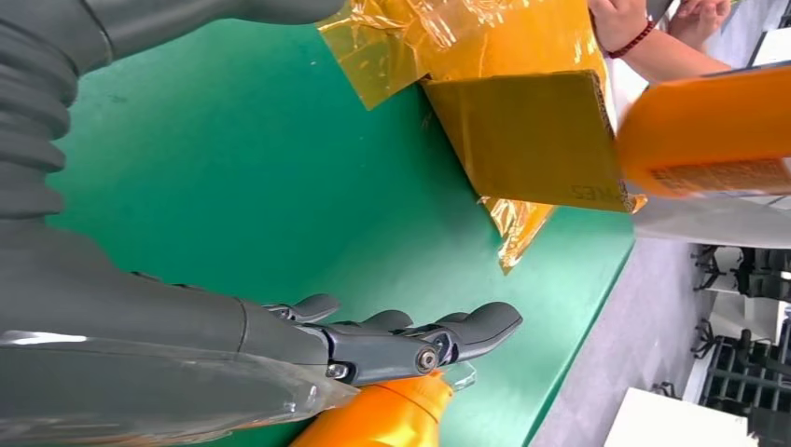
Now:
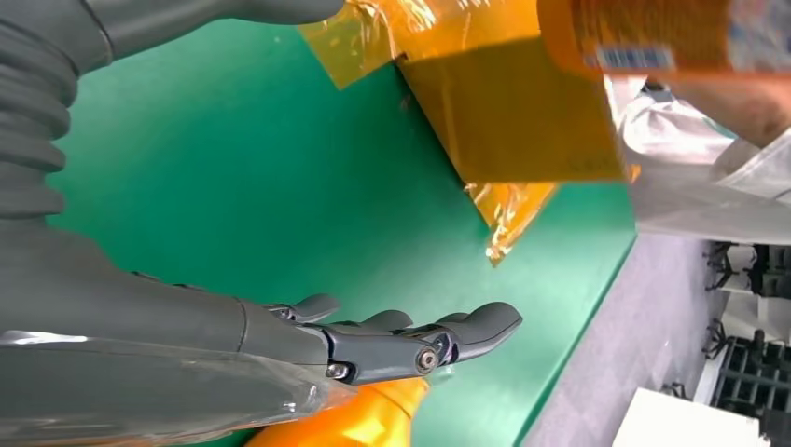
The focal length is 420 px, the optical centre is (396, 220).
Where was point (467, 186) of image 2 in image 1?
[482, 198]
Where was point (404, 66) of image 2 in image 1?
[428, 86]
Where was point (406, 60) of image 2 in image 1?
[429, 81]
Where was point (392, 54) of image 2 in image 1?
[416, 75]
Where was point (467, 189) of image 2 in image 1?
[482, 200]
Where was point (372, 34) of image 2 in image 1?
[398, 56]
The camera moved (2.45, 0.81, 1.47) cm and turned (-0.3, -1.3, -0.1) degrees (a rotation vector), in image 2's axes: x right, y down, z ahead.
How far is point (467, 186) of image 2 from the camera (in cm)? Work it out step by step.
Same point in image 1: (482, 198)
Lens distortion: small
Without the rotation = (482, 198) rotated by (0.3, 1.3, 0.1) degrees = (492, 196)
Shift in x = 492 - 467 = 25 px
Pixels from centre = 492 - 396 = 96 px
Depth = (focal length × move right - pixels from centre × move ahead) / shift = (420 × 2.45 - 96 × 1.47) / 25 = (1029 - 141.12) / 25 = 887.88 / 25 = 35.5 cm
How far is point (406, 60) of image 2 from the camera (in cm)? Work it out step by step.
Same point in image 1: (429, 81)
Lens distortion: small
Without the rotation = (429, 81) rotated by (0.3, 1.3, 0.1) degrees = (439, 78)
Shift in x = 439 - 406 = 33 px
Pixels from centre = 439 - 396 = 43 px
Depth = (focal length × move right - pixels from centre × move ahead) / shift = (420 × 2.45 - 43 × 1.47) / 33 = (1029 - 63.21) / 33 = 965.79 / 33 = 29.3 cm
